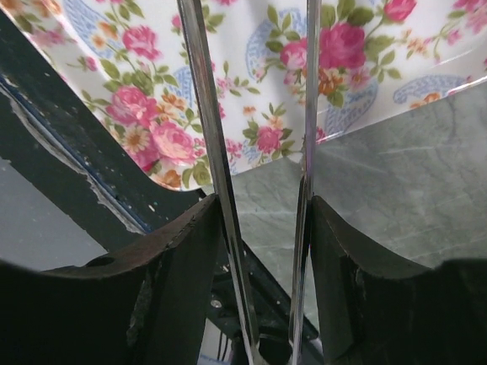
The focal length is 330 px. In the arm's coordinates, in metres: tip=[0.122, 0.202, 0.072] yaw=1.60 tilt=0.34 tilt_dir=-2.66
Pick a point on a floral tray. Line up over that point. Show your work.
Floral tray: at (416, 31)
Spot straight below the gripper: (279, 151)
Offset right in the picture ≈ 0.063 m
Offset up in the picture ≈ 0.063 m
Picture right, in the arm's axes = (cos(yaw), sin(yaw)) = (cos(1.60), sin(1.60)) = (-0.029, 1.000)
Picture up, in the arm's axes = (-sin(yaw), cos(yaw)) = (-1.000, -0.029)
Move = offset right × picture right + offset up × picture up = 0.063 × (-0.029, 1.000) + 0.063 × (-1.000, -0.029) = (-0.065, 0.061) m
Goal = tip + move = (0.122, 0.202) + (-0.065, 0.061) = (0.057, 0.263) m
Length of the move = √((-0.065)² + 0.061²) = 0.089 m
Already lined up (within 0.02 m)? 0.089 ≥ 0.02, so no
